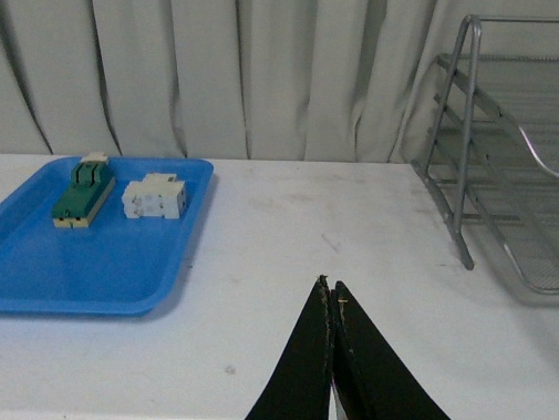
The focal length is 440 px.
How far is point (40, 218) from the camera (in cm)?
59.6
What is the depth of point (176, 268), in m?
0.464
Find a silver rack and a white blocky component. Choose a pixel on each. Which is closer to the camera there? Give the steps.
Silver rack: pixel (555, 114), depth ~ 68.1 cm
White blocky component: pixel (156, 196), depth ~ 58.6 cm
Compare the depths: 58.6 < 68.1
Closer: white blocky component
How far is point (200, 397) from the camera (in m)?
0.372
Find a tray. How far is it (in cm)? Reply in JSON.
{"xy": [16, 263], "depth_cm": 51.8}
